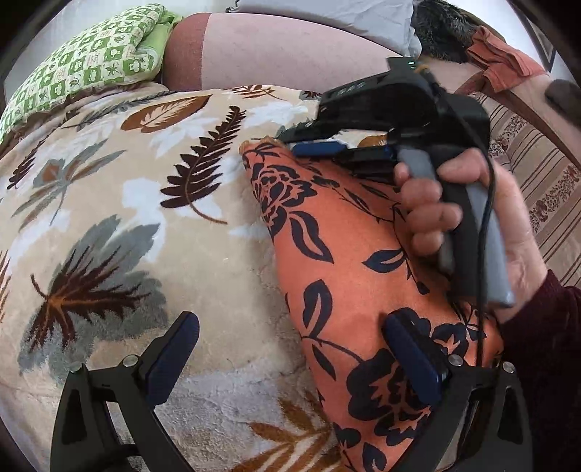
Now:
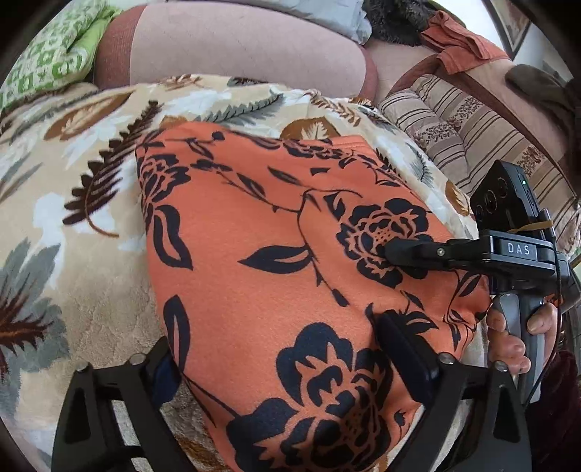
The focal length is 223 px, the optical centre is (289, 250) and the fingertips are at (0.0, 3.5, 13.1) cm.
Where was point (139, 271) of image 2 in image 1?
[250, 255]
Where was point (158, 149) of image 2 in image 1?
[275, 159]
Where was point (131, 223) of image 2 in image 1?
[239, 213]
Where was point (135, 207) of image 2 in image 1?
[241, 201]
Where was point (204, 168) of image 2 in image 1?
[322, 184]
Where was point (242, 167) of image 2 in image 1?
[346, 184]
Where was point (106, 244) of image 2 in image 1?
[214, 228]
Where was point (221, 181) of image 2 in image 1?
[338, 196]
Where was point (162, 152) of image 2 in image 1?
[280, 163]
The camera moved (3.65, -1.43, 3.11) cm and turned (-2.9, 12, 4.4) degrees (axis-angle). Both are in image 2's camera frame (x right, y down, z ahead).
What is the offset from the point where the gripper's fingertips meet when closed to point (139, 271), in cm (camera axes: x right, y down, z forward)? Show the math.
Same point in image 1: (250, 255)
Lens distortion: too large to triangulate
Depth ≈ 12.0 cm
Right of the camera ≈ -9.7 cm
Down from the camera ≈ 1.4 cm
Offset = (right, down, depth) - fingertips = (-9.7, 1.4, 12.0) - (0.0, 3.5, 13.1) = (-9.7, -2.1, -1.1) cm
Is that point where the fingertips would close? no
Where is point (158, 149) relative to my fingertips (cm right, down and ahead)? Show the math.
Same point in image 1: (275, 159)
Lens distortion: too large to triangulate
Depth ≈ 12.5 cm
Right of the camera ≈ -9.2 cm
Down from the camera ≈ -7.1 cm
Offset = (right, down, depth) - fingertips = (-9.2, -7.1, 12.5) - (0.0, 3.5, 13.1) = (-9.2, -10.6, -0.6) cm
Is that point where the fingertips would close? no
